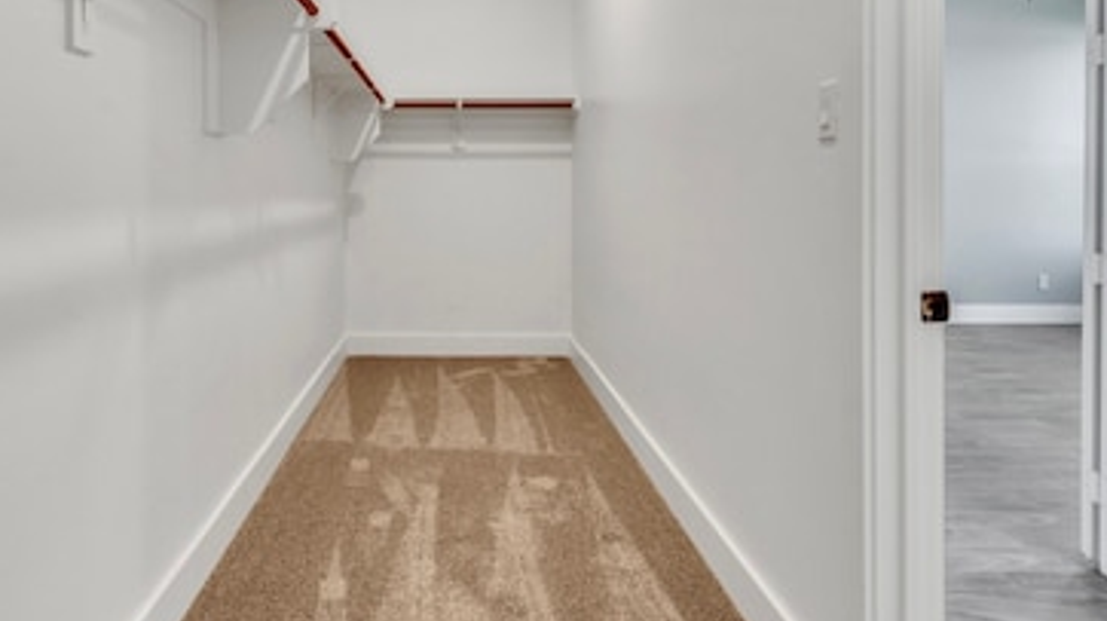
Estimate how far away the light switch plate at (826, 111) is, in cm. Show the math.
Edge pixels: (828, 78), (827, 145)
True span: about 11.9 cm
Span in the image = sqrt((828 - 827)^2 + (145 - 78)^2) = 67 px
Focal length: about 900 px
Depth = focal length * true span / span in the image = 900 * 11.9 / 67 = 159.9 cm
